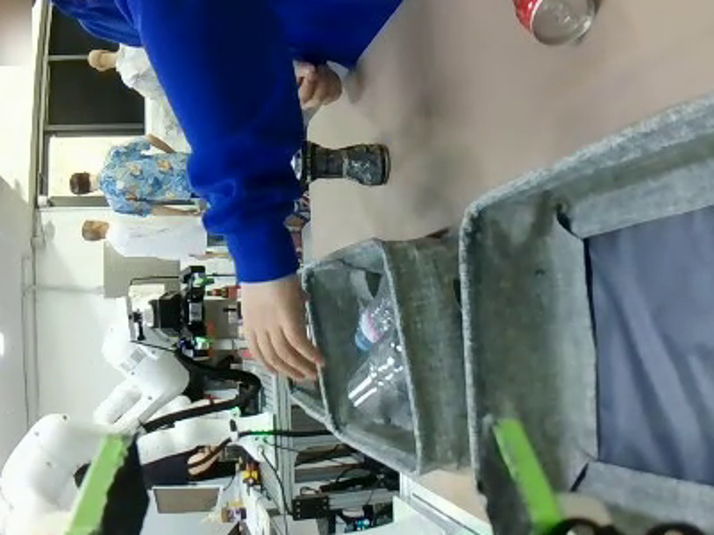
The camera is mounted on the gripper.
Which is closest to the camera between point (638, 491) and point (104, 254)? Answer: point (638, 491)
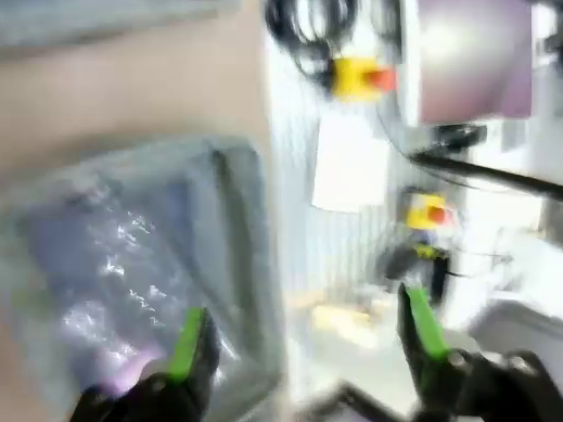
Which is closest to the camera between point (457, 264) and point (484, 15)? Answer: point (484, 15)
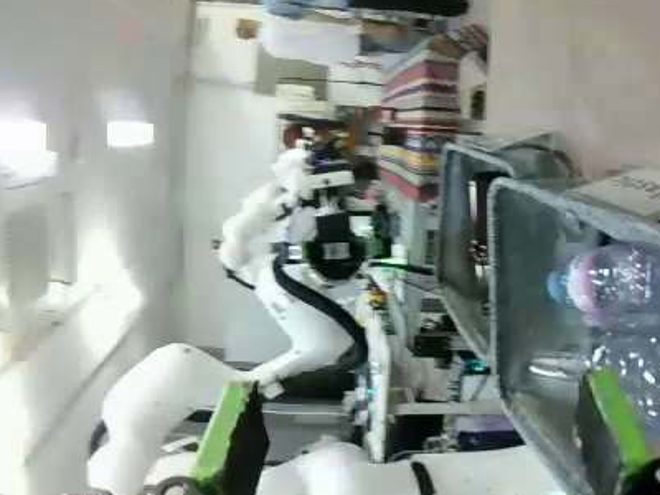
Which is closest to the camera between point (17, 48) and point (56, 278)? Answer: point (17, 48)
